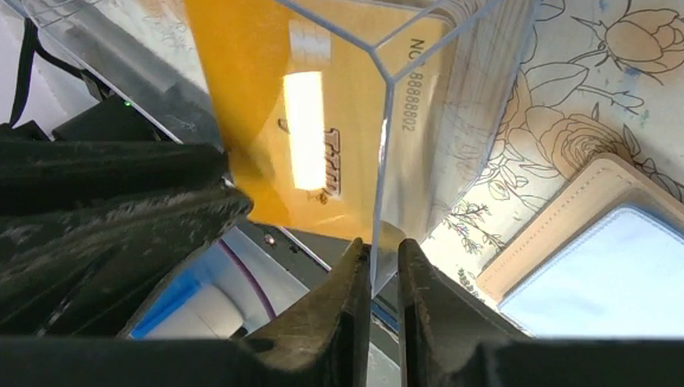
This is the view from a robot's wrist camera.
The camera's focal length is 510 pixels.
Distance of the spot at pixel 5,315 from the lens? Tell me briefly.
Relative to the camera, the spot at pixel 5,315 sits at a depth of 4.6 in.

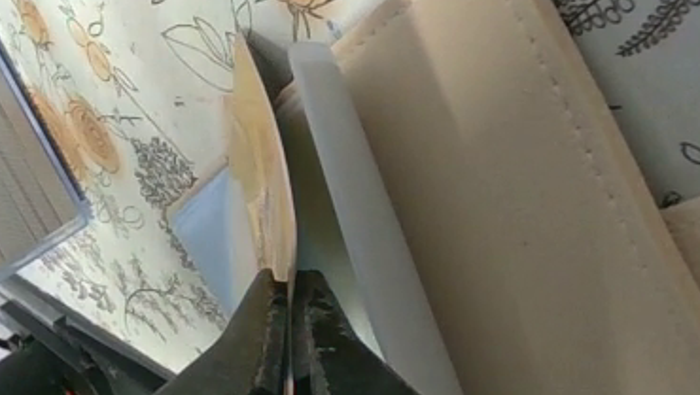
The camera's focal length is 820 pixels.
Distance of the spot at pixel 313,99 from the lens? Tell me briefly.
Relative to the camera, the spot at pixel 313,99 sits at a depth of 5.1 in.

